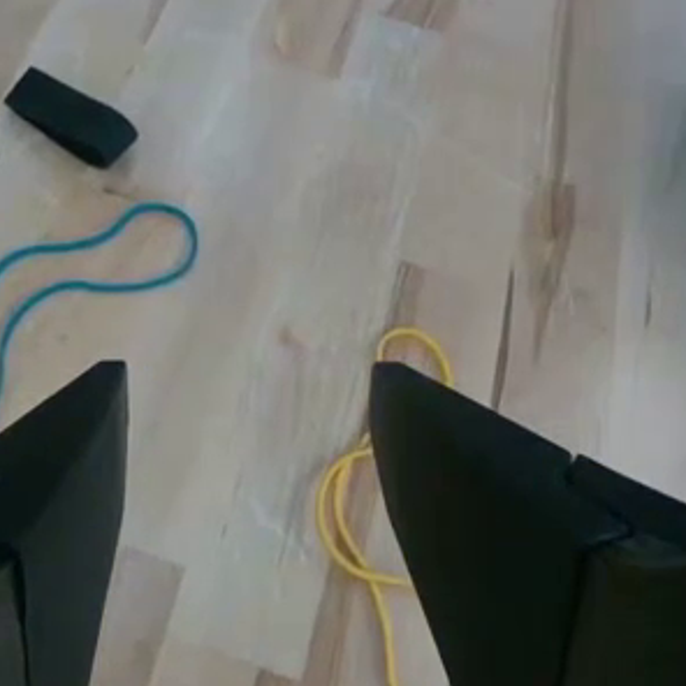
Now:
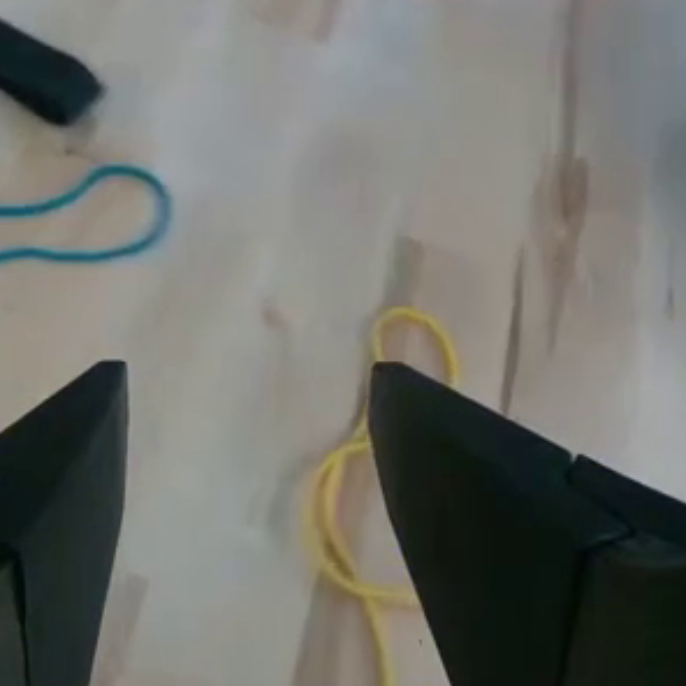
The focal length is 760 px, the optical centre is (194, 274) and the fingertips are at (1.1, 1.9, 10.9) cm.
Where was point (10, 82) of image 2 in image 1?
[53, 129]
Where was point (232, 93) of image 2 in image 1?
[252, 131]
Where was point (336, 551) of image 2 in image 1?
[345, 541]
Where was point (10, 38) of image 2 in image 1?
[49, 88]
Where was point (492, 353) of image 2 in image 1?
[484, 368]
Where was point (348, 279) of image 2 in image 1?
[356, 302]
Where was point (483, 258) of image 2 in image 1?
[477, 279]
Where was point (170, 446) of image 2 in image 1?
[202, 454]
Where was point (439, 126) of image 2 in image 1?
[439, 156]
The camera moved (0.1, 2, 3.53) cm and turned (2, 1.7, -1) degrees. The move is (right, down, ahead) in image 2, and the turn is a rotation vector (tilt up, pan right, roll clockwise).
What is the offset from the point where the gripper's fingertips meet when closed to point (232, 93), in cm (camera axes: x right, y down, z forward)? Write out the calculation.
Same point in image 1: (252, 131)
Lens distortion: small
Corrected for the turn = (252, 131) rotated by (-2, -1.7, 1) degrees = (231, 159)
Shift in y = 159 − 93 = 66 px
Pixels from centre = 159 − 274 = -115 px
Depth = (focal length × move down − pixels from centre × move ahead) ÷ shift = (760 × 2 − (-115) × 3.53) ÷ 66 = (1520 − (-405.95)) ÷ 66 = 1925.95 ÷ 66 = 29.2 cm
Right of the camera = (x − centre x) × depth ÷ focal length = (232 − 194) × 29.2 ÷ 760 = 1.5 cm
Down from the camera = (y − centre y) × depth ÷ focal length = (93 − 274) × 29.2 ÷ 760 = -7.0 cm
Offset = (right, down, depth) − fingertips = (1.5, -7.0, 29.2) − (1.1, 1.9, 10.9) = (0.4, -8.9, 18.3) cm
Is that point where the fingertips would close? no
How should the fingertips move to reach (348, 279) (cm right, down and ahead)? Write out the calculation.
Same point in image 1: (356, 302)
Lens distortion: small
Corrected for the turn = (356, 302) rotated by (-2, -1.7, 1) degrees = (332, 331)
Shift in y = 331 − 279 = 52 px
Pixels from centre = 331 − 274 = 57 px
Depth = (focal length × move down − pixels from centre × move ahead) ÷ shift = (760 × 2 − 57 × 3.53) ÷ 52 = (1520 − 201.21) ÷ 52 = 1318.79 ÷ 52 = 25.4 cm
Right of the camera = (x − centre x) × depth ÷ focal length = (348 − 194) × 25.4 ÷ 760 = 5.1 cm
Down from the camera = (y − centre y) × depth ÷ focal length = (279 − 274) × 25.4 ÷ 760 = 0.2 cm
Offset = (right, down, depth) − fingertips = (5.1, 0.2, 25.4) − (1.1, 1.9, 10.9) = (4.0, -1.7, 14.5) cm
Is that point where the fingertips would close? no
